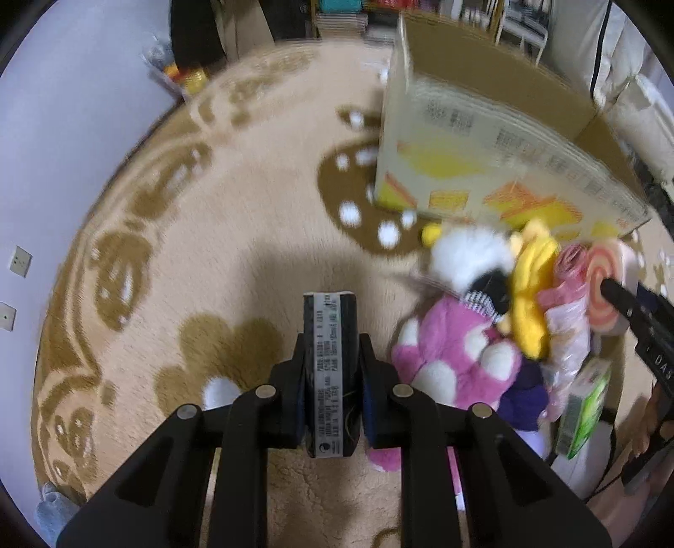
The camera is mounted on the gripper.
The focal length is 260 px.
Question: Report the depth value at the black tissue pack seen at (x=331, y=337). Give it in centimetres. Digits only.
Answer: 8.3

Question: Which of pixel (x=271, y=334) and pixel (x=204, y=118) is the camera farther from?
Answer: pixel (x=204, y=118)

Question: I want the one farther from the camera, pixel (x=488, y=292) or pixel (x=303, y=166).
Answer: pixel (x=303, y=166)

Question: I'd like the distance from the camera to pixel (x=351, y=220). Give it in centimetres. Digits only.
Answer: 18.7

Question: Let me know the depth of pixel (x=289, y=445). Give it in centimetres. Digits only.
Answer: 6.1

Question: I need to know if pixel (x=247, y=488) is closer than 2cm to the camera. (Y/N)
Answer: N

